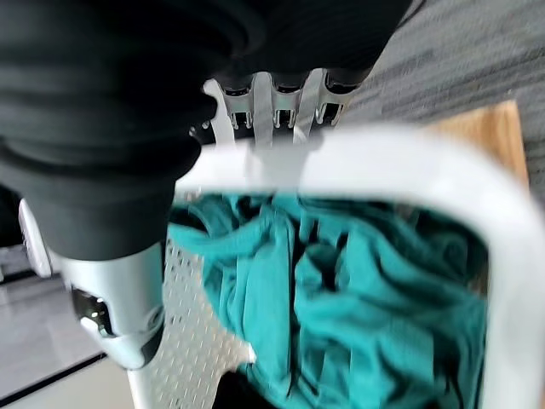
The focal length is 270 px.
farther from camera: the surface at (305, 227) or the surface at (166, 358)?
That's the surface at (166, 358).
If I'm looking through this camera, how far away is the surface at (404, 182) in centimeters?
Depth: 11.5 cm.
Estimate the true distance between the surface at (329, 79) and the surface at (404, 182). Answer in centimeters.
~5.3 cm
